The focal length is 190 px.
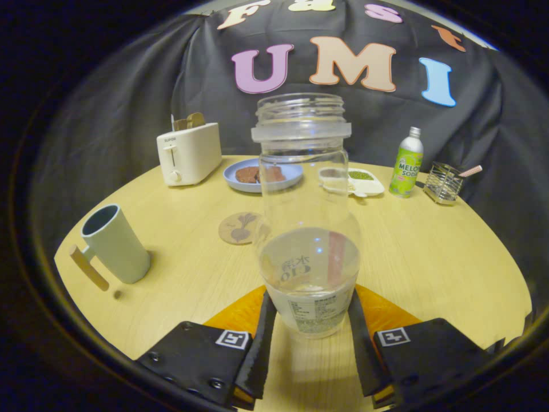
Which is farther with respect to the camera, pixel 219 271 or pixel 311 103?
pixel 219 271

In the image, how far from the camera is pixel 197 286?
0.21 metres

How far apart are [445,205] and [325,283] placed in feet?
1.55

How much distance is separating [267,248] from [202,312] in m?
0.17

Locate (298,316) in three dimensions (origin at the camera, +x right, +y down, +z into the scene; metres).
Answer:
(0.011, 0.080, 0.100)

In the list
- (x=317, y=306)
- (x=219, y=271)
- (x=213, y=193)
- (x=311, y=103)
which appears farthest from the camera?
(x=213, y=193)

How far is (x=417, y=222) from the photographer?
0.29 meters

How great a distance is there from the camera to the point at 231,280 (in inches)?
8.78

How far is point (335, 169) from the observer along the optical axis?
0.07 metres

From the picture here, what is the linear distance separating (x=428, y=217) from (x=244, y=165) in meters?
0.51

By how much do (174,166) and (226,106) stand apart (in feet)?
1.68

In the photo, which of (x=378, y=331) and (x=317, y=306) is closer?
(x=378, y=331)

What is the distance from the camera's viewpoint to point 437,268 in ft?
0.61

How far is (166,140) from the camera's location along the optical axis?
0.41 metres

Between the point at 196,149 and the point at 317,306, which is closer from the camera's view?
the point at 317,306

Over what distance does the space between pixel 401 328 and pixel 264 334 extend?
7.2cm

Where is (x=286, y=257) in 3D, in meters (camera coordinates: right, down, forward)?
(0.005, 0.027, 0.084)

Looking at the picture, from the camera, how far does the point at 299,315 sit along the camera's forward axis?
9.8cm

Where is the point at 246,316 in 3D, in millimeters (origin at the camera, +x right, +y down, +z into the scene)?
(-22, 77, 96)

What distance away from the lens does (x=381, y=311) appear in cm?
8.3

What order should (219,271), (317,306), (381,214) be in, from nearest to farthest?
(317,306) < (219,271) < (381,214)

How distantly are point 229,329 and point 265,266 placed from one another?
0.163 feet

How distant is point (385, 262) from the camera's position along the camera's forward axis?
8.63 inches
